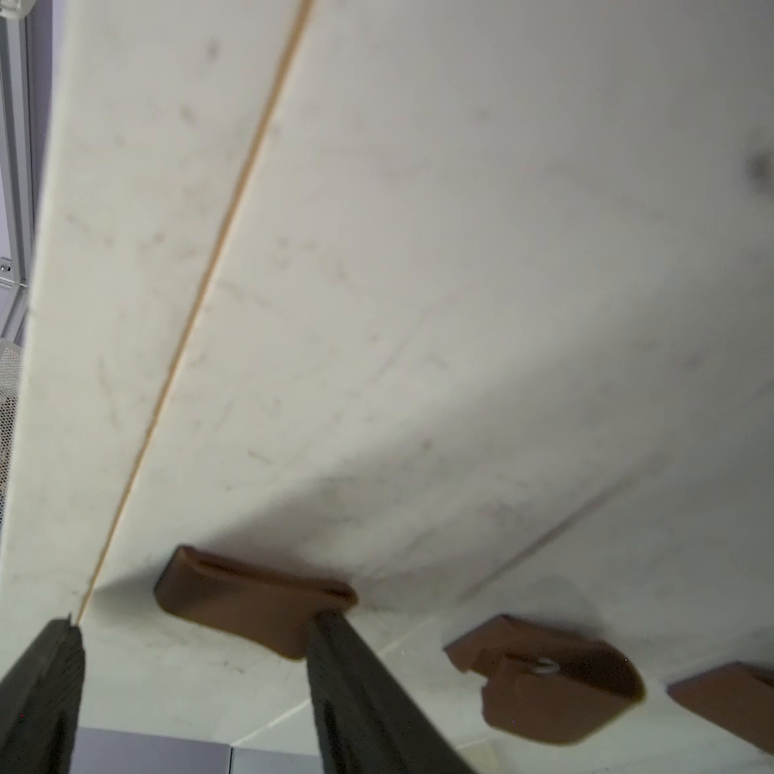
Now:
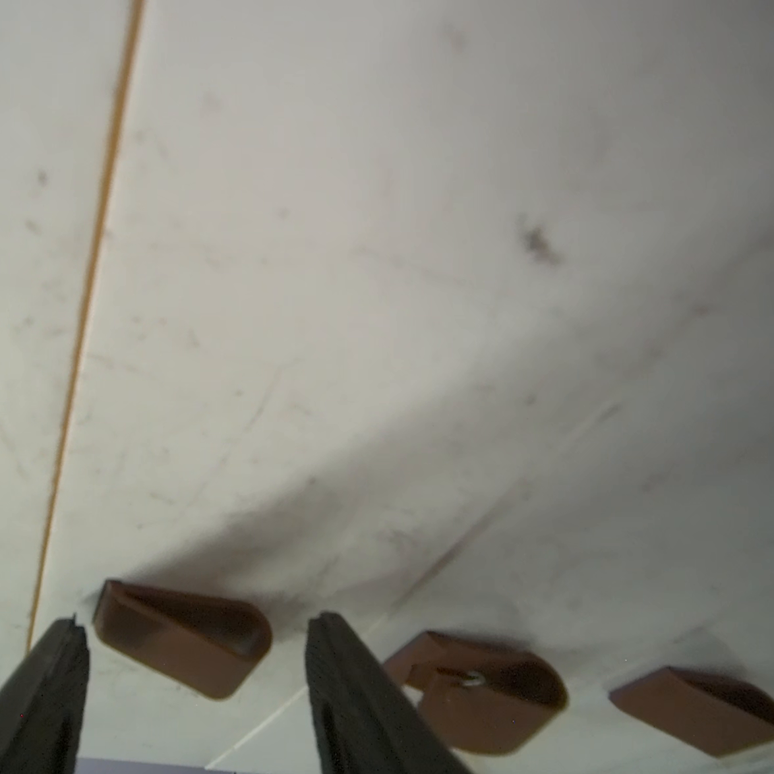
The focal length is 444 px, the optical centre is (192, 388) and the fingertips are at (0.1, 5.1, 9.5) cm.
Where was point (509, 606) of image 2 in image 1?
[595, 592]
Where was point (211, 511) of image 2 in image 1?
[310, 473]
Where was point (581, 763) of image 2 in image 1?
[611, 754]
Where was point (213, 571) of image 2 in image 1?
[294, 541]
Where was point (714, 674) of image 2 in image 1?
out of view
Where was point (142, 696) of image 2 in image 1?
[185, 670]
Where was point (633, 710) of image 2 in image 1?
[691, 704]
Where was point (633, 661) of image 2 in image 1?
[706, 655]
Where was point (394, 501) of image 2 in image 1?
[510, 471]
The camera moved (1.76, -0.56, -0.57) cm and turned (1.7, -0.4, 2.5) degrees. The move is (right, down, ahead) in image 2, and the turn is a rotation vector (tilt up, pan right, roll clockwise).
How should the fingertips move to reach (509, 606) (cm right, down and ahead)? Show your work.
Same point in image 1: (595, 592)
Lens distortion: small
Corrected for the turn = (595, 592) rotated by (-1.7, 0.4, -2.5) degrees = (615, 591)
Disparity in x = 615 - 509 = 106 px
Pixels from centre = 615 - 192 = 423 px
Depth = (focal length * move right - pixels from centre * move ahead) / disparity = (444 * 1.76 - 423 * (-0.57)) / 106 = (781.44 - (-241.11)) / 106 = 1022.55 / 106 = 9.6 cm
Right of the camera: about 6.9 cm
Down from the camera: about 4.4 cm
From the fingertips = (right, down, depth) - fingertips = (6.9, 4.4, 9.6) - (0.1, 5.1, 9.5) = (6.8, -0.7, 0.1) cm
Would closing now pinch that exact spot? no
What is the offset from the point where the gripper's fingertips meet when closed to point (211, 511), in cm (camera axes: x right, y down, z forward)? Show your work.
Same point in image 1: (310, 473)
Lens distortion: small
Corrected for the turn = (310, 473) rotated by (-1.7, 0.4, -2.5) degrees = (318, 482)
Disparity in x = 318 - 211 = 107 px
Pixels from centre = 318 - 192 = 126 px
Depth = (focal length * move right - pixels from centre * move ahead) / disparity = (444 * 1.76 - 126 * (-0.57)) / 107 = (781.44 - (-71.82)) / 107 = 853.26 / 107 = 8.0 cm
Right of the camera = (x - centre x) * depth / focal length = (211 - 192) * 8.0 / 444 = 0.3 cm
Down from the camera = (y - centre y) * depth / focal length = (511 - 388) * 8.0 / 444 = 2.2 cm
From the fingertips = (right, down, depth) - fingertips = (0.3, 2.2, 8.0) - (0.1, 5.1, 9.5) = (0.2, -2.9, -1.5) cm
Would closing now pinch that exact spot? no
